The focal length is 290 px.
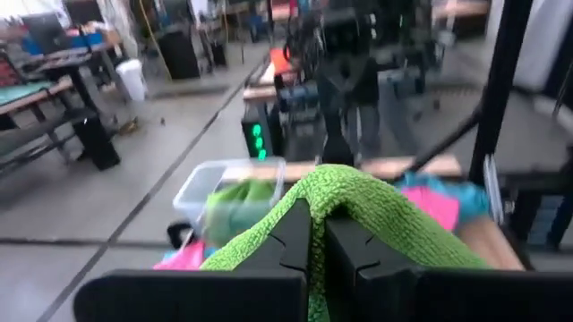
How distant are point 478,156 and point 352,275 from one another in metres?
0.787

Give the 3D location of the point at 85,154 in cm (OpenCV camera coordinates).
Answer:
(-255.4, -11.5, 361.8)

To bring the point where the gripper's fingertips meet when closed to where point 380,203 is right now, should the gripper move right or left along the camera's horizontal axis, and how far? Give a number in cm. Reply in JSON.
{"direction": "right", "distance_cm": 2.2}

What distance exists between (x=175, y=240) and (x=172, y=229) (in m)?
0.035

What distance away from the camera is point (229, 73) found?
5.938 meters

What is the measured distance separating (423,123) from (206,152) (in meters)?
2.336

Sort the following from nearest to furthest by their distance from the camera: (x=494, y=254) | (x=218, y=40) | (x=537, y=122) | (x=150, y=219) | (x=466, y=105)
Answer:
1. (x=494, y=254)
2. (x=150, y=219)
3. (x=537, y=122)
4. (x=466, y=105)
5. (x=218, y=40)

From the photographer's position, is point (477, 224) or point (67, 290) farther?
point (67, 290)

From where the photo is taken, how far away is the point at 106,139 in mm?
3164

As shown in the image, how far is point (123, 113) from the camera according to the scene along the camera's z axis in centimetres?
478.1

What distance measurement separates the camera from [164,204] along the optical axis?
2493 millimetres

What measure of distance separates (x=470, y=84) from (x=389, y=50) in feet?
13.362

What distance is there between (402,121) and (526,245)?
8.051 ft

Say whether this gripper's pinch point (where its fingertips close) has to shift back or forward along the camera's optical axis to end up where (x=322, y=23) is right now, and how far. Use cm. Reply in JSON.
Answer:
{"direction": "forward", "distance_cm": 24.5}

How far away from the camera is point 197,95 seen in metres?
5.131

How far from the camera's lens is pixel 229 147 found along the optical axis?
3.257 metres

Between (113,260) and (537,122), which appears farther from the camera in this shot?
(537,122)

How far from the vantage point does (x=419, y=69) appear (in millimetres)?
347

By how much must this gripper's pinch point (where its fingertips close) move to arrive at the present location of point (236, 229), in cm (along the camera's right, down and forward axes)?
(-13.1, 13.7, 57.4)

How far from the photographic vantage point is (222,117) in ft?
13.403

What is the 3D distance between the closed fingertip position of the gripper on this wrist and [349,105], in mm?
240

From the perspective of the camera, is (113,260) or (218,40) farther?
(218,40)

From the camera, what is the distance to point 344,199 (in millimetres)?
95

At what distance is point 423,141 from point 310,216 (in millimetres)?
2894

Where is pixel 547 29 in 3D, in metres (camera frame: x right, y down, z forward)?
(2.351, -1.220, 2.606)

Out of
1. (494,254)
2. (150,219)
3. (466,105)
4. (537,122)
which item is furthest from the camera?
(466,105)

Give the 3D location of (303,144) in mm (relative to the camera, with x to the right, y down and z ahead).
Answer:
(140, -180, 2755)
